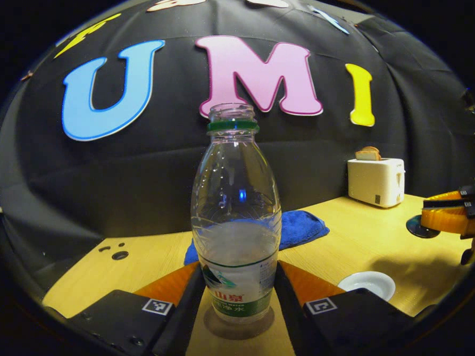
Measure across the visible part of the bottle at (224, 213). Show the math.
Real size ≈ 5.5 cm
Endpoints: (191, 213), (281, 213)
Apparent size = 281 - 191 = 90 px
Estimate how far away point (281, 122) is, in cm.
40.6
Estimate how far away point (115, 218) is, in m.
0.390
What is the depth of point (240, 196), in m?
0.092
